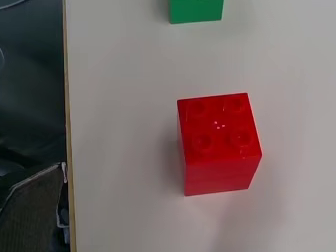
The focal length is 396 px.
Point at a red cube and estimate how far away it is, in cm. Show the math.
Location: (218, 142)
Edges: (182, 147), (259, 140)
Size in the image = √((259 − 182)² + (147 − 140)²) = 77 px
Real size ≈ 3.1 cm
Distance = focal length × real size ÷ size in the image = 396 × 3.1 ÷ 77 = 15.9 cm
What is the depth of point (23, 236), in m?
0.08
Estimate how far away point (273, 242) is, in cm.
17.6
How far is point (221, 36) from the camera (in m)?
0.23
